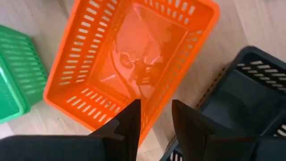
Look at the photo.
Give me the in-plane correction for aiming the gripper at the orange basket seen at [154, 113]. [inches] Use a full sentence.

To center the orange basket seen at [154, 113] on the tool axis, the gripper moves 0.0 in left and 0.8 in down.

After going 0.41 in forward, am I still short of the orange basket seen at [154, 113]? Reply YES or NO.

YES

